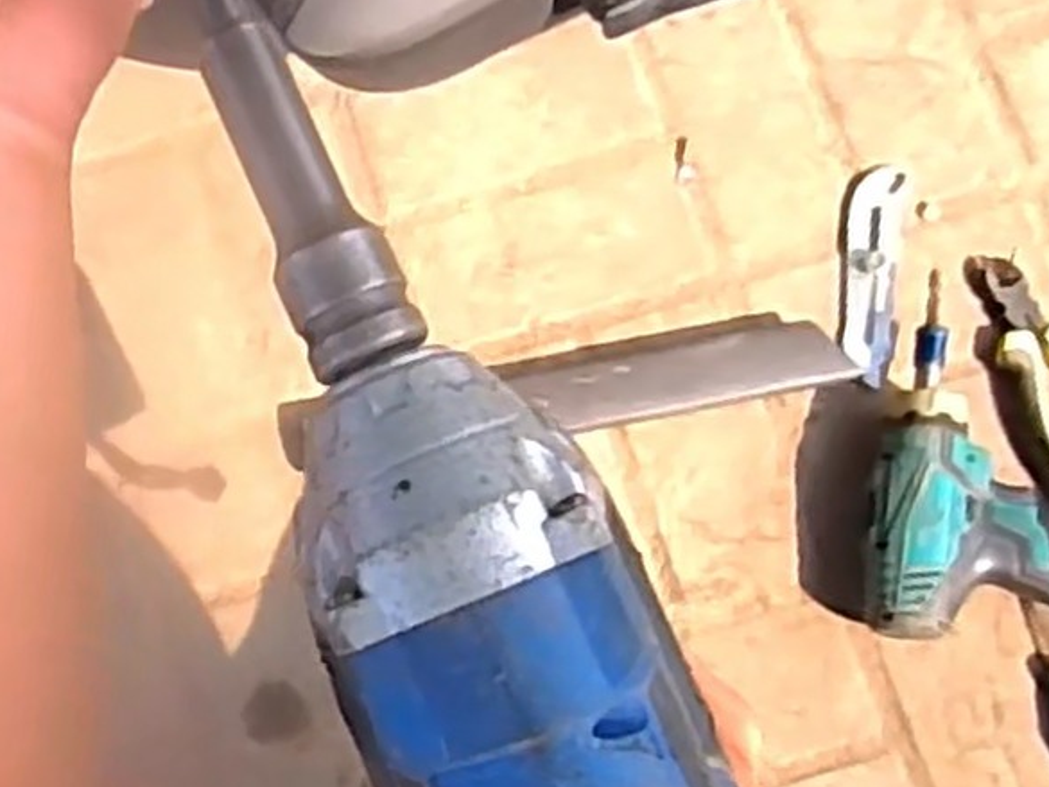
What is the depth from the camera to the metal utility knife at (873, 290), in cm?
79.6
